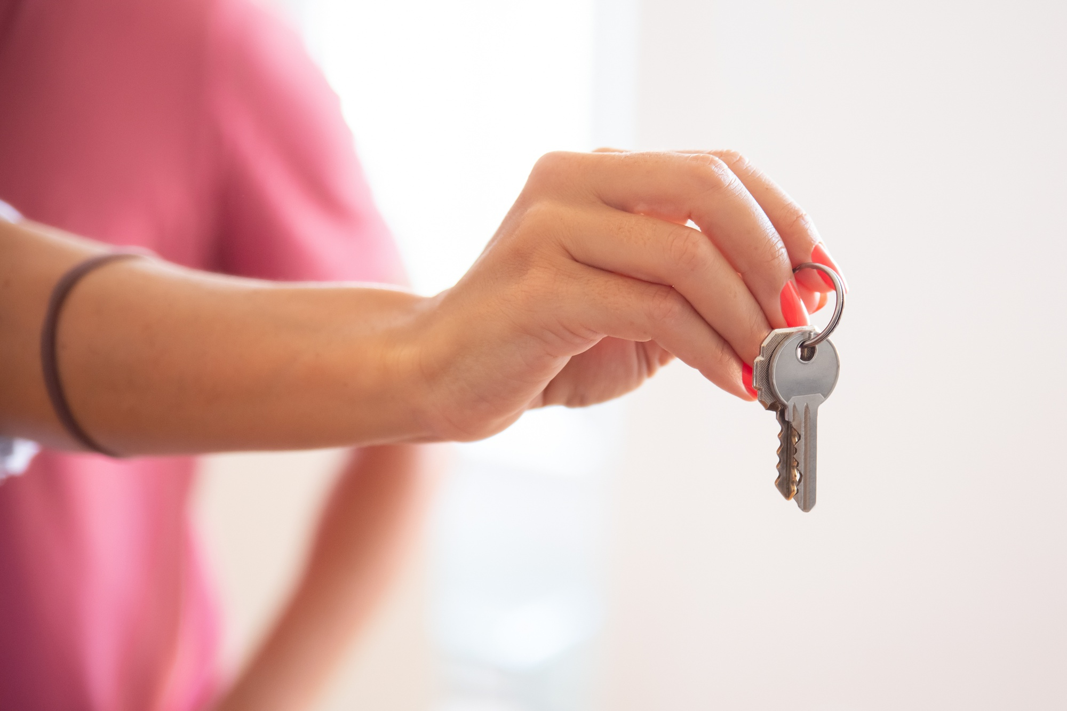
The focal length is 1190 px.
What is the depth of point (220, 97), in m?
0.611
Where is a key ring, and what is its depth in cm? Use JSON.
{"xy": [835, 305], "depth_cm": 36.2}
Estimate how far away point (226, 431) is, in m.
0.463
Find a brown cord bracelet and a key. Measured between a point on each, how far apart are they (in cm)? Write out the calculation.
Brown cord bracelet: pixel (49, 342), depth ~ 46.5 cm
Key: pixel (795, 405), depth ~ 37.6 cm
Offset across the image ~ 27.3 cm
Depth offset = 46.5 - 37.6 = 8.9 cm
Straight-line distance = sqrt(offset across the image**2 + depth offset**2) = sqrt(27.3**2 + 8.9**2) = 28.7 cm
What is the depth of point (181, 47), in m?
0.608
